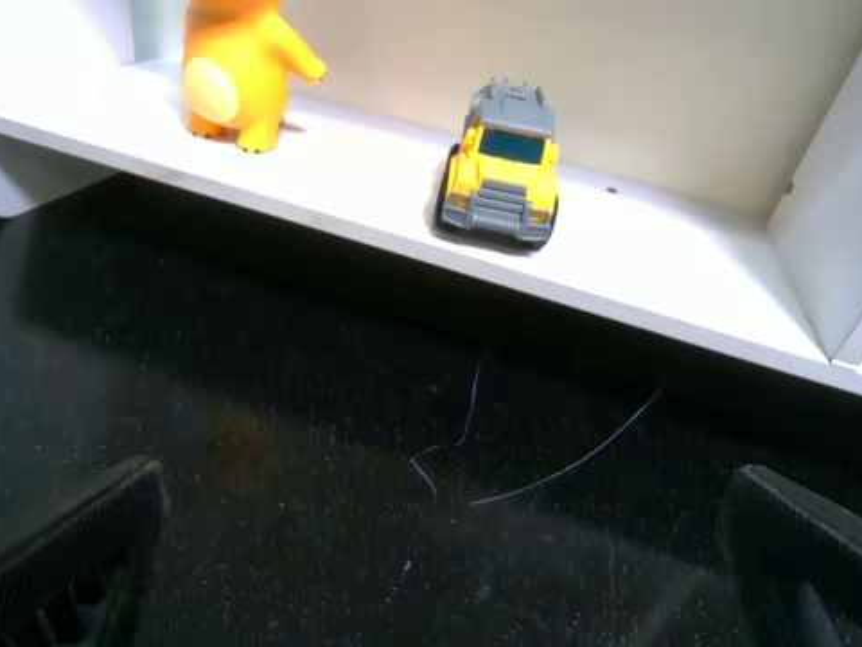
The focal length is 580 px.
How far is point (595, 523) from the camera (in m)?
0.289
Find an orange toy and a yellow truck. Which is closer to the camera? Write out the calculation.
Orange toy: at (248, 47), depth ~ 34.1 cm
Yellow truck: at (500, 180), depth ~ 28.7 cm
Compare the depths: 28.7 < 34.1
Closer to the camera: yellow truck
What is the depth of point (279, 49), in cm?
34.6
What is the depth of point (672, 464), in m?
0.331
